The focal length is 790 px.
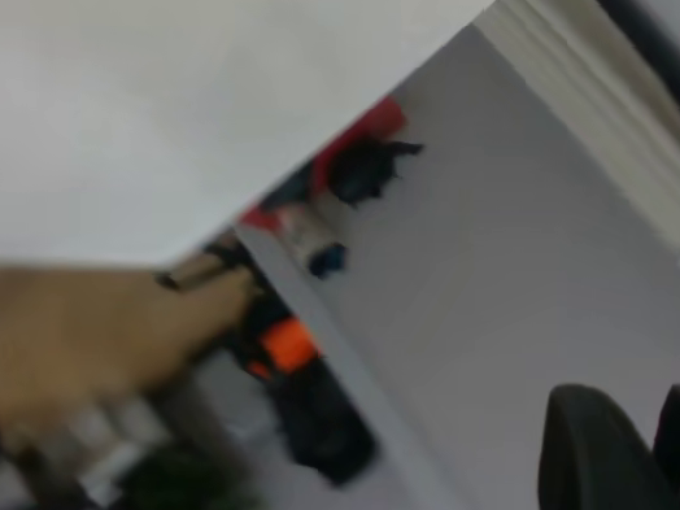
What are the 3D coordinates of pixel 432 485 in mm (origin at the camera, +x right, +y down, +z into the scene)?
(179, 448, 1542)

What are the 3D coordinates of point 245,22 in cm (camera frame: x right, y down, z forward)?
(-5.4, -13.4, 45.9)

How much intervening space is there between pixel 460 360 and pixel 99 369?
337.0 cm

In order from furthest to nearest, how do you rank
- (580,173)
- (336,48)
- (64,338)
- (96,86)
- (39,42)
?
(64,338), (580,173), (336,48), (96,86), (39,42)

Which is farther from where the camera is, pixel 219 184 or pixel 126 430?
pixel 126 430

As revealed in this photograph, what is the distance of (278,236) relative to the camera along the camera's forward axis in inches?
64.68

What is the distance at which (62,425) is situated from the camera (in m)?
4.998

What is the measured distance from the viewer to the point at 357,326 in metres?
1.592

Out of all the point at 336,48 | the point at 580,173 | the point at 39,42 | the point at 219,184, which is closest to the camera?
the point at 39,42

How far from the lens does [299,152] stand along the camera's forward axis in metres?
0.715

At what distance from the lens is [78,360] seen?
4.079 m

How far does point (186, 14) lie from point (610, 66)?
908 mm

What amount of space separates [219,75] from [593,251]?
1096mm

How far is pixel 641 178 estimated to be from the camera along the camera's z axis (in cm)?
123.1

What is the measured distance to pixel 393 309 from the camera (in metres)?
1.566

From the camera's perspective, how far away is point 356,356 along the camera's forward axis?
5.222 ft

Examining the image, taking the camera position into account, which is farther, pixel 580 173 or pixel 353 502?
pixel 353 502

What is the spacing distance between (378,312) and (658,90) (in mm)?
663

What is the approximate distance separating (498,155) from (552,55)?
280 millimetres

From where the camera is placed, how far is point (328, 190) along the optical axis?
5.166 ft

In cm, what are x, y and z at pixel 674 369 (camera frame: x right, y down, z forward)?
(58.3, 20.0, 140.8)

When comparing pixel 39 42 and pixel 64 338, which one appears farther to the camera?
pixel 64 338

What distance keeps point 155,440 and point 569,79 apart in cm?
431.1
